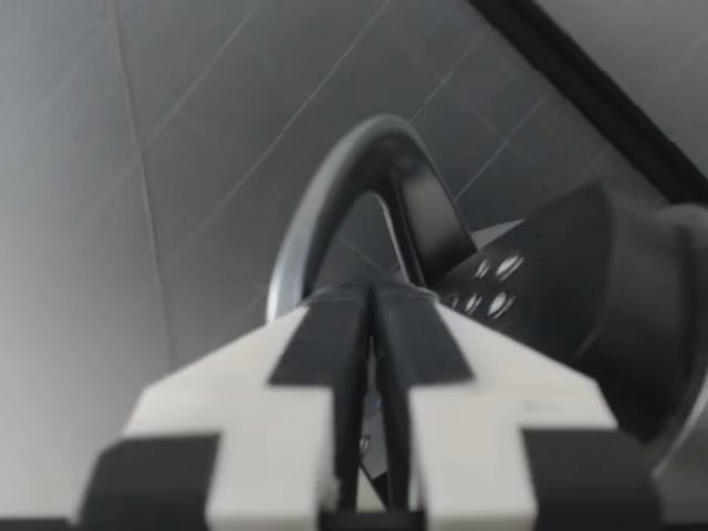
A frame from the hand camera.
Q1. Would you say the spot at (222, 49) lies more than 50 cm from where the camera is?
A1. no

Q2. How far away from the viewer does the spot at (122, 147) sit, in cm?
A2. 36.7 cm

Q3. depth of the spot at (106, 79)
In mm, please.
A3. 358 mm

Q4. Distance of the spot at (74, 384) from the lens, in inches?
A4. 15.7 in

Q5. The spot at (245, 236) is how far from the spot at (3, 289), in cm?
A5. 13.3 cm

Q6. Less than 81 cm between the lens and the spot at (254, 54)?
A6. yes

